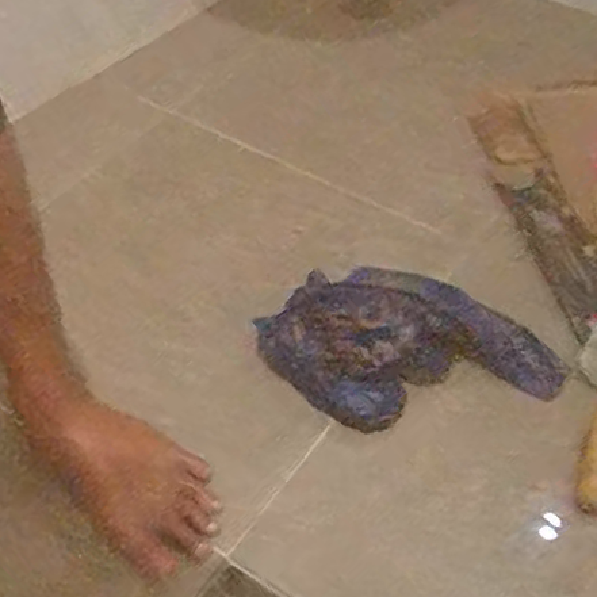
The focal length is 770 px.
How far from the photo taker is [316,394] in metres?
0.828

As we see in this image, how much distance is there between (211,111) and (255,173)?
153 millimetres

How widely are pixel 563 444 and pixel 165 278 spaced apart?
501mm

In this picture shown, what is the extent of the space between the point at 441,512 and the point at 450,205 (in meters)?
0.449

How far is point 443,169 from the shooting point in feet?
3.582

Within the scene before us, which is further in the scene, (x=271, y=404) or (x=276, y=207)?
(x=276, y=207)

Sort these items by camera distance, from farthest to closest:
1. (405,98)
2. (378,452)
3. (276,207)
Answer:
(405,98) > (276,207) > (378,452)

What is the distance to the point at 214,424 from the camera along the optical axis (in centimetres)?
81.5

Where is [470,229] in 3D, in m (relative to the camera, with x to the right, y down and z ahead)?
(0.227, -0.090, 1.018)

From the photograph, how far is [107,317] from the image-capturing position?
0.907 metres

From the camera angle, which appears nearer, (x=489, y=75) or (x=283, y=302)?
(x=283, y=302)

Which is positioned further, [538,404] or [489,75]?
[489,75]

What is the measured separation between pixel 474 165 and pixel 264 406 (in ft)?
1.602

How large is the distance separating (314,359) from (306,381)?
0.025 m

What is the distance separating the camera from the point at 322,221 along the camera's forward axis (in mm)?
1000

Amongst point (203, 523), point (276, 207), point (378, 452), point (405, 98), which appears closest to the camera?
point (203, 523)

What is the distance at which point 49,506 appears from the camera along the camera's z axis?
0.727 metres

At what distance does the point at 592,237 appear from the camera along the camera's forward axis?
3.178ft

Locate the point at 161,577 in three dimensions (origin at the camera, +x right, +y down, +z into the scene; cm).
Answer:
(-12.6, 25.6, 70.1)

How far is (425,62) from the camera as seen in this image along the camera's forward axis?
1279 mm

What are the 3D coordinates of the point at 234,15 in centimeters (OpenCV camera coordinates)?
(-10.1, -45.6, 130.3)

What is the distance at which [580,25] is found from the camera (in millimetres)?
1280

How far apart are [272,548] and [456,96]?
76.2 cm
